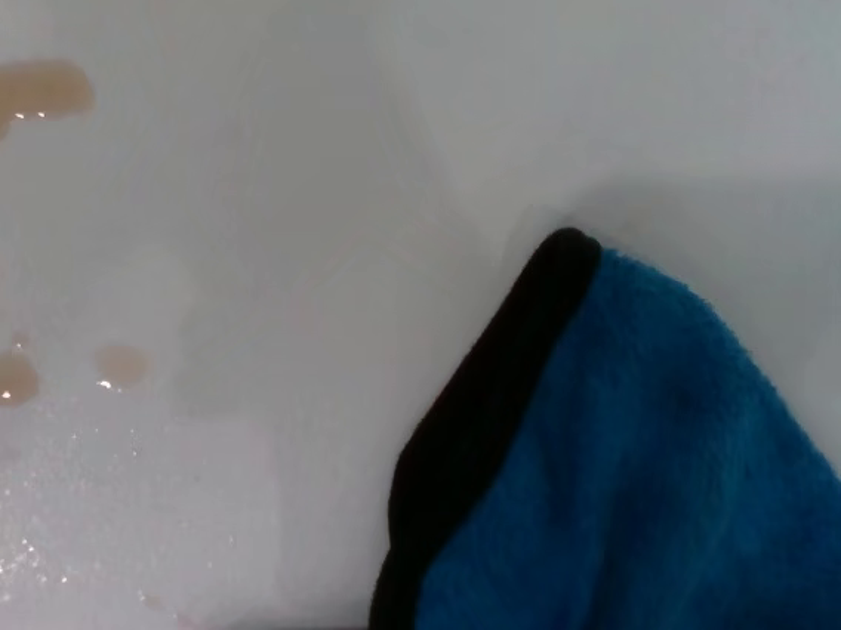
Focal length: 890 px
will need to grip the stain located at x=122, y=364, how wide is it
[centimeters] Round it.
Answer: 1cm
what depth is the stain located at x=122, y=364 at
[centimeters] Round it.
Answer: 20cm
